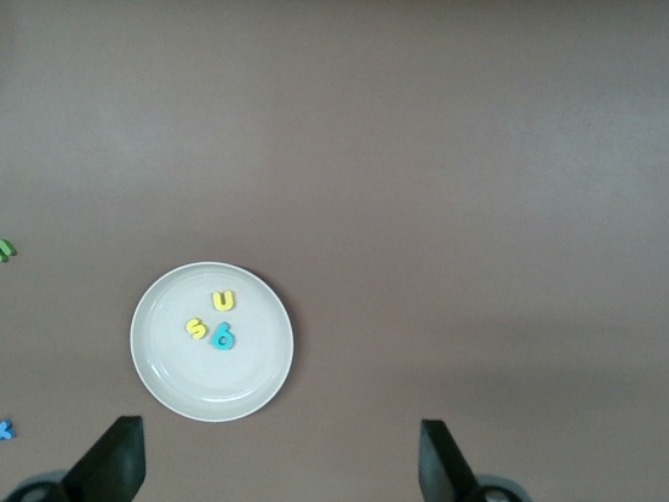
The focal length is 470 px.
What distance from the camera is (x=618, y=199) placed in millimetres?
568

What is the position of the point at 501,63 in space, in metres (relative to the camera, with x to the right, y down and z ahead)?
(0.193, -0.217, 0.552)

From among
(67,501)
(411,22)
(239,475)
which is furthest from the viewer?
(239,475)

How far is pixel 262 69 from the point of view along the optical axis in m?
0.550

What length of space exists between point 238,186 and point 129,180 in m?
0.134

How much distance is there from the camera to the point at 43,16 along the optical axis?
0.542 meters

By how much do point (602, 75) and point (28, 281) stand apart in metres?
0.738

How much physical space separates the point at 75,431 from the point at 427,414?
1.498ft

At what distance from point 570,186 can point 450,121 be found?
0.163 metres

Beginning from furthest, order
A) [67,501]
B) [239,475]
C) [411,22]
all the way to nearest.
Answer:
[239,475]
[411,22]
[67,501]

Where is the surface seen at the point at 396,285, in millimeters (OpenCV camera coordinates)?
(76, 42, 576)

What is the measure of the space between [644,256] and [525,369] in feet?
0.643

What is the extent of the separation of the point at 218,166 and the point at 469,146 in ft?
0.981

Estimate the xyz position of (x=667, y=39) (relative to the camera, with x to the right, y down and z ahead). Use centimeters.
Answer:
(38.0, -24.2, 55.1)

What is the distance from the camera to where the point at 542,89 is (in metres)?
0.555

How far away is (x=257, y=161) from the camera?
56.1 centimetres

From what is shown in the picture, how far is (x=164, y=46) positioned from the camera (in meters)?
0.546

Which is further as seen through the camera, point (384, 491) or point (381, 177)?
point (384, 491)

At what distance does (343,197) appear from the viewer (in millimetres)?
565

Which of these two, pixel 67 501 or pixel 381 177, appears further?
pixel 381 177

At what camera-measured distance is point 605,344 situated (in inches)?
23.05

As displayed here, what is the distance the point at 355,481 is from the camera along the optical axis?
0.601m
